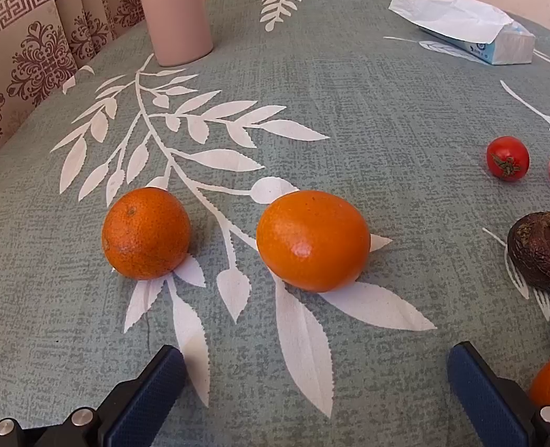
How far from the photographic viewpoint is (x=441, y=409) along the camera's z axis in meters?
0.085

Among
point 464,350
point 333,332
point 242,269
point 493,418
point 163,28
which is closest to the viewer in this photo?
point 493,418

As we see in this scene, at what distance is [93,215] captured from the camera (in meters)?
0.169

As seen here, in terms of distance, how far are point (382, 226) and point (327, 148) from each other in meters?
0.062

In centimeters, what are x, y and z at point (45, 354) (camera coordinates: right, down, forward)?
(-11.1, 5.6, 11.5)

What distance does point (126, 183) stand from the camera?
0.182 meters

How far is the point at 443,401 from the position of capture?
0.087 metres

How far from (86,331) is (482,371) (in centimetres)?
15.4

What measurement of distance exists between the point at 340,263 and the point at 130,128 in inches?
7.65

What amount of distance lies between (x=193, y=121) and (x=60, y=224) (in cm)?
11.0

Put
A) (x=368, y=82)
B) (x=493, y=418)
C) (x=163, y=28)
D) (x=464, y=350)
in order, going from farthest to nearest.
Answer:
(x=163, y=28) > (x=368, y=82) > (x=464, y=350) > (x=493, y=418)

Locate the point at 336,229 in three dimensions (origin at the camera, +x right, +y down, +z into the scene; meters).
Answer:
(0.021, 0.002, 0.108)

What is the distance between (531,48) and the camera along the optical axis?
0.803ft

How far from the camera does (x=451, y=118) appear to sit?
191 millimetres

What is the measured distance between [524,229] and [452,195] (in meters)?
0.044

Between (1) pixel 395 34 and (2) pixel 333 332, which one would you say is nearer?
(2) pixel 333 332

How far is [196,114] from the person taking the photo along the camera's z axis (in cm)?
21.8

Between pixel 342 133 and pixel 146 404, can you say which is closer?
pixel 146 404

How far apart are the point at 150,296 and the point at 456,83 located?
268 millimetres

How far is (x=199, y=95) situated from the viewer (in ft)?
0.772

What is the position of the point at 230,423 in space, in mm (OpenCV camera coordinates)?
(-17, 66, 93)

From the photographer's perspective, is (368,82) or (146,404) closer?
(146,404)

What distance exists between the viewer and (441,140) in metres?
0.176
